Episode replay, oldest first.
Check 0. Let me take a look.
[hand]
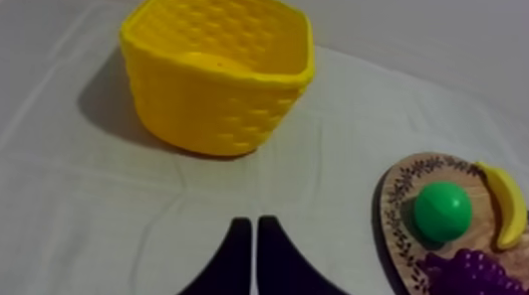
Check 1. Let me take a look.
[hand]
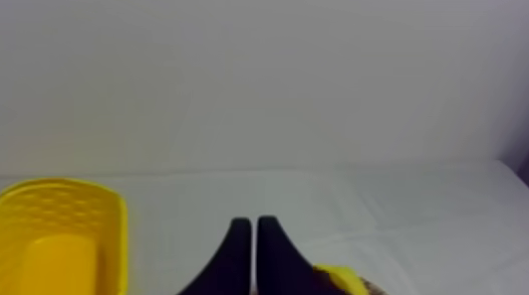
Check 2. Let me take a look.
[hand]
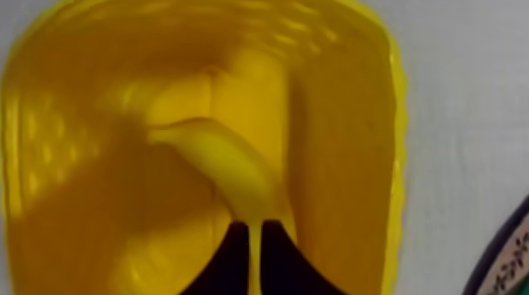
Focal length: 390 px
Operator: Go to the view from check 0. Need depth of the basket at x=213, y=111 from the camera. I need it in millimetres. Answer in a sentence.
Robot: The camera is 361 mm from the basket at x=213, y=111.
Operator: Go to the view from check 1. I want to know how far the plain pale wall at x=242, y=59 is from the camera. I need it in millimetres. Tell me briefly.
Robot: Maybe 662 mm.
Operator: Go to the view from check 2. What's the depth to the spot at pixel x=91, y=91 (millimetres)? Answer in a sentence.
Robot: I'd say 236 mm.
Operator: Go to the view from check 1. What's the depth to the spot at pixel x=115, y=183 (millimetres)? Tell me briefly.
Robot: Roughly 698 mm from the viewpoint.
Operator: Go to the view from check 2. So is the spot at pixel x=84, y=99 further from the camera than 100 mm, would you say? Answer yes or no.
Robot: yes
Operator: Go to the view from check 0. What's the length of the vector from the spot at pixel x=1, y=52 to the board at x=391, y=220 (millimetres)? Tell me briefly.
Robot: 576 mm
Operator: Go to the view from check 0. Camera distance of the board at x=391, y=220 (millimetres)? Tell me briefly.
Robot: Around 396 mm.
